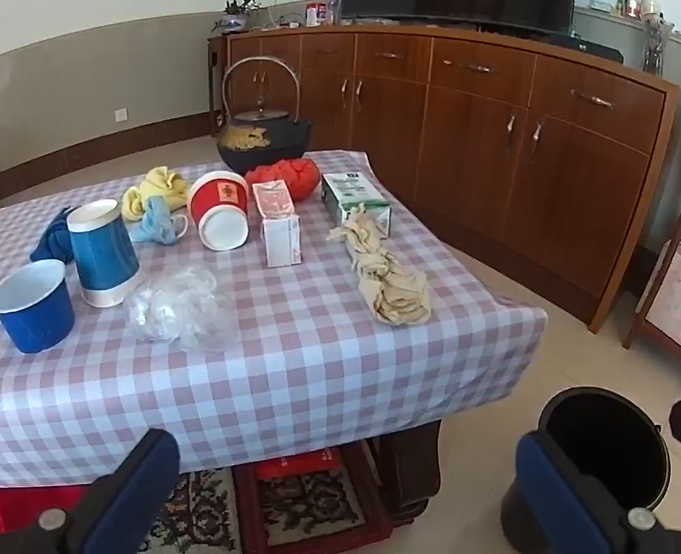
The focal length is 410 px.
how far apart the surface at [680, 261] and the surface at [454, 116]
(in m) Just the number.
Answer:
0.829
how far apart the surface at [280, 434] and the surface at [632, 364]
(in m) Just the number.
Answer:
1.090
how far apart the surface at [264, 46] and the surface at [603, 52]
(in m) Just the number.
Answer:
1.647
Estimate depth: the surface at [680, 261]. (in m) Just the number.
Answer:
0.805
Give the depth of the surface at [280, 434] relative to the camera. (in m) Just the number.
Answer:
0.316
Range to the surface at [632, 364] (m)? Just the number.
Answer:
0.920
